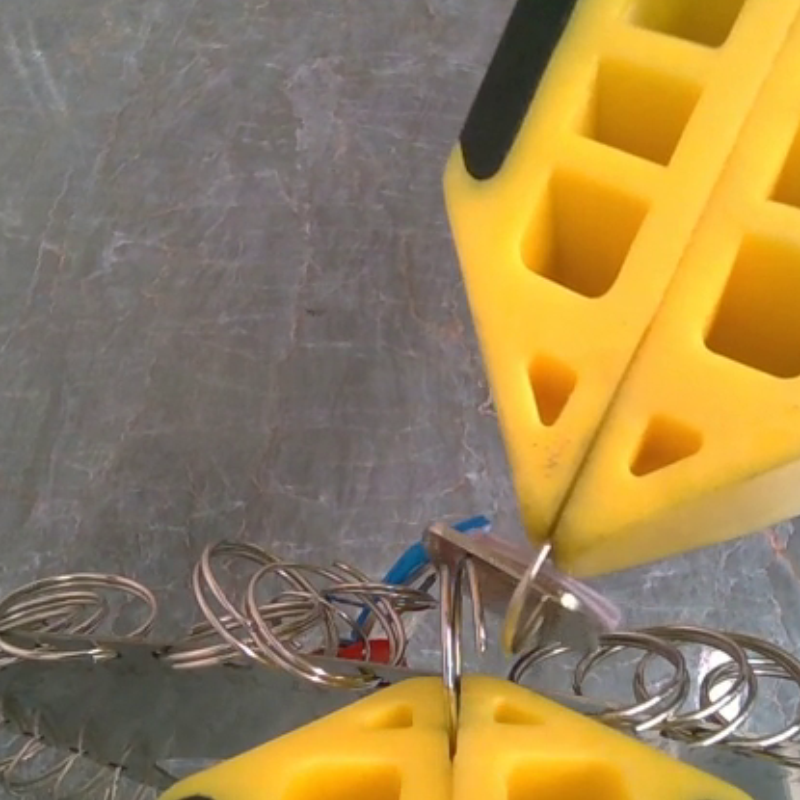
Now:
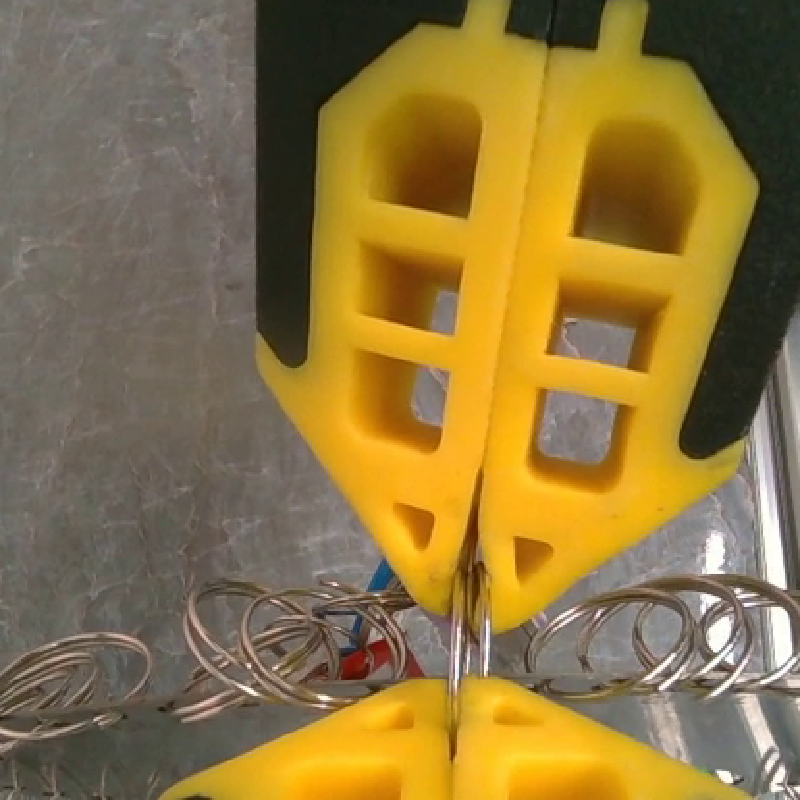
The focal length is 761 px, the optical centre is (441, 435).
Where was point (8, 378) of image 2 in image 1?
[80, 365]
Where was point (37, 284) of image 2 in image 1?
[123, 278]
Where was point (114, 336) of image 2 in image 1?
[191, 341]
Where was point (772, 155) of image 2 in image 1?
moved
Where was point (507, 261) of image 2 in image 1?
moved
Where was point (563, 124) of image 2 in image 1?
moved
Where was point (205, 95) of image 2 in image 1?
[312, 127]
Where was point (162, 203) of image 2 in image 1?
[257, 221]
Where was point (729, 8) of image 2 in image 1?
out of view
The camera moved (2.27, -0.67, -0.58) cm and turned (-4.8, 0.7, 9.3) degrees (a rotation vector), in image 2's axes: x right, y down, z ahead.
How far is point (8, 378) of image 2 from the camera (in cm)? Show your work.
Match in image 1: (80, 365)
Lens distortion: small
Corrected for the turn = (80, 365) rotated by (4.8, -0.7, -9.3) degrees = (54, 361)
Parallax in x = 54 - 8 = 46 px
Pixels from centre = 54 - 441 = -387 px
Depth = (focal length * move right - pixels from centre * move ahead) / parallax = (761 * 2.27 - (-387) * (-0.58)) / 46 = (1727.47 - 224.46) / 46 = 1503.01 / 46 = 32.7 cm
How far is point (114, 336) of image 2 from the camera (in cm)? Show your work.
Match in image 1: (191, 341)
Lens distortion: small
Corrected for the turn = (191, 341) rotated by (4.8, -0.7, -9.3) degrees = (160, 319)
Parallax in x = 160 - 114 = 46 px
Pixels from centre = 160 - 441 = -281 px
Depth = (focal length * move right - pixels from centre * move ahead) / parallax = (761 * 2.27 - (-281) * (-0.58)) / 46 = (1727.47 - 162.98) / 46 = 1564.49 / 46 = 34.0 cm
